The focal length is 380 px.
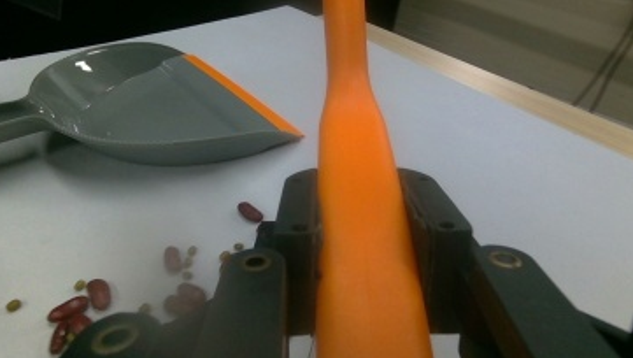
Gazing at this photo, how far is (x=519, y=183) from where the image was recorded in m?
0.26

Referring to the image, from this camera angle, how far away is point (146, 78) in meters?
0.34

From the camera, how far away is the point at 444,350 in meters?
0.17

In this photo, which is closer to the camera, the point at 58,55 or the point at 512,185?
the point at 512,185

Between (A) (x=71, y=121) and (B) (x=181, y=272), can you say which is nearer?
(B) (x=181, y=272)

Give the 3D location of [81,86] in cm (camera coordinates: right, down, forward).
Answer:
(-18.2, -7.1, 29.5)

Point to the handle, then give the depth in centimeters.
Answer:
(355,100), 10.0 centimeters

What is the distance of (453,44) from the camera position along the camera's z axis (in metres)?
1.42

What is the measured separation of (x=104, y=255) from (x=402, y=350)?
0.18 m

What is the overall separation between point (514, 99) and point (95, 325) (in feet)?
1.42

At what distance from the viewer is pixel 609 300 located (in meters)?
0.19

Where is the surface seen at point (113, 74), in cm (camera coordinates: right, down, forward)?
(-17.4, -9.0, 32.7)

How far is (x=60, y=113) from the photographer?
0.26 metres

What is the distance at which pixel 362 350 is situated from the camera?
0.07 metres

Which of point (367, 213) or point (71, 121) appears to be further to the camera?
point (71, 121)

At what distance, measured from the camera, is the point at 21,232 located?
20.6 centimetres

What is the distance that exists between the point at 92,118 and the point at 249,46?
190 millimetres

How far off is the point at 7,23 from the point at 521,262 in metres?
0.75
